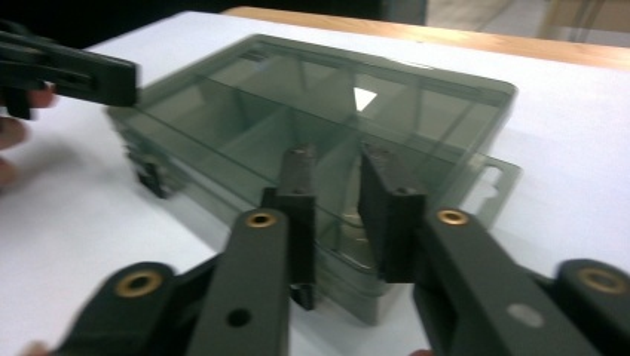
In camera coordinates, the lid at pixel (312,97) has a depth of 0.192 m.
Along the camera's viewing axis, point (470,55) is 0.293 m out.
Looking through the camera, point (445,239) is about 0.067 m away.
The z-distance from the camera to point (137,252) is 0.171 m.
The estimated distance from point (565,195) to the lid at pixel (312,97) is 0.144 m.
